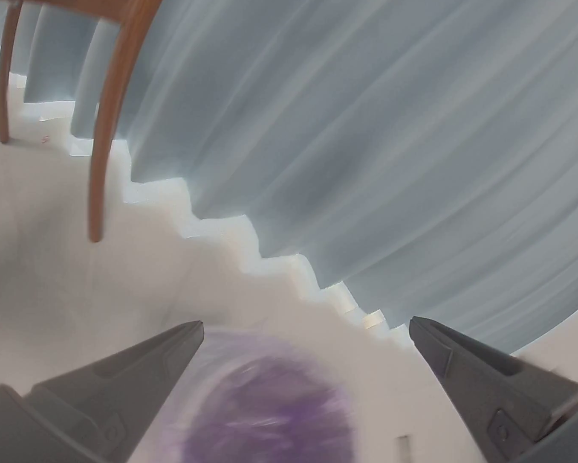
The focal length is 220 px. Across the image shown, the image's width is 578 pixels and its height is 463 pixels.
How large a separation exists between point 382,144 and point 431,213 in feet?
0.725

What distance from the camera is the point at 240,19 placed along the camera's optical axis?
25.3 cm

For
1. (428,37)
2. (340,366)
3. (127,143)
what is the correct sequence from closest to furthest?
1. (428,37)
2. (127,143)
3. (340,366)

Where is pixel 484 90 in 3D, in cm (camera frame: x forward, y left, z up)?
(28.6, -38.5, 27.4)

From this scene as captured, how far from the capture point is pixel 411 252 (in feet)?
1.963

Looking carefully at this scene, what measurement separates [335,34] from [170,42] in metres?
0.277

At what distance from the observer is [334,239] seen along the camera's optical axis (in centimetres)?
60.8

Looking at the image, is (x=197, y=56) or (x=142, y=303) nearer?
(x=197, y=56)

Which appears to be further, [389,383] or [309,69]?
[389,383]

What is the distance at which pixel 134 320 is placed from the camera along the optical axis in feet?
1.059

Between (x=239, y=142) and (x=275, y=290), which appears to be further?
(x=275, y=290)

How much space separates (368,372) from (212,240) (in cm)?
64.4

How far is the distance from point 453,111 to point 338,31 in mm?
233

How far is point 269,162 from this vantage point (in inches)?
17.63

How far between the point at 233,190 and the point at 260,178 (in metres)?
0.067

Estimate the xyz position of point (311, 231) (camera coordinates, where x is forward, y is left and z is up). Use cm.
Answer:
(55.6, -5.8, 0.0)

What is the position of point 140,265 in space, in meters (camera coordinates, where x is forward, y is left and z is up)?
(0.384, 0.288, -0.068)

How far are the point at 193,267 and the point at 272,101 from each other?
0.370 m

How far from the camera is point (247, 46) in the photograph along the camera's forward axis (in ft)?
0.993

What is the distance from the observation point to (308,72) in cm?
28.1

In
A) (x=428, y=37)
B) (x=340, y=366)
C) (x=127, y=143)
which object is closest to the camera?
(x=428, y=37)

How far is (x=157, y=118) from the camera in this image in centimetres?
34.6

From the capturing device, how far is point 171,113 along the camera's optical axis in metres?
0.351
